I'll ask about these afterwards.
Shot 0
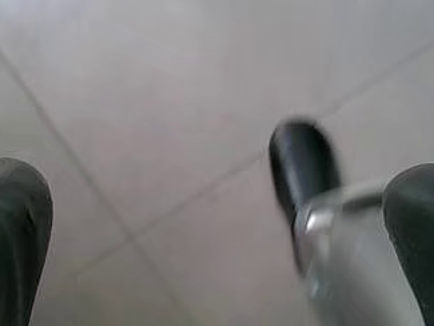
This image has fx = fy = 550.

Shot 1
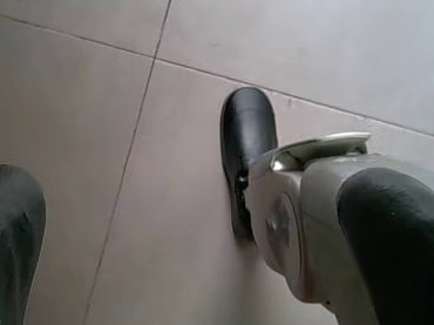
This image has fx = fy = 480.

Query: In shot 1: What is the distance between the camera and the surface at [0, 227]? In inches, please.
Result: 2.8
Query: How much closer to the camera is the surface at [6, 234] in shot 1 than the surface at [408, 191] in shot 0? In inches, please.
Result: 1.0
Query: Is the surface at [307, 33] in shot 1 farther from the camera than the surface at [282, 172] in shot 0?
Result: yep
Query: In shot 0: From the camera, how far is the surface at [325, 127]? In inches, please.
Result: 25.5
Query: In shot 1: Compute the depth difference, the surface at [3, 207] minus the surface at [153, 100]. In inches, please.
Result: -23.5
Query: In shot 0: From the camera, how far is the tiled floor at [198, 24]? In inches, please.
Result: 25.1
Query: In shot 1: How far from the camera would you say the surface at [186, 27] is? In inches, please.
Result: 26.5
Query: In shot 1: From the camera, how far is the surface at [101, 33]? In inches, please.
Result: 26.1
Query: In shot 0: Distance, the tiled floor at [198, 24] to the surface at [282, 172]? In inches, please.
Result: 8.1
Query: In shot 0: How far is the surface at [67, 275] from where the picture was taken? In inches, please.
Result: 27.4
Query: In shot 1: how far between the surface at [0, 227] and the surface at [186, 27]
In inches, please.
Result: 24.9
